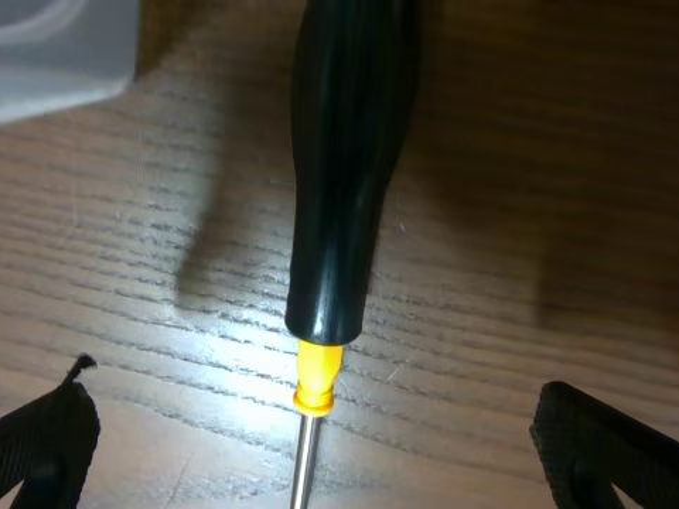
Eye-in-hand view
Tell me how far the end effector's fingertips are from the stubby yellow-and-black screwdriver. about 7.3 centimetres
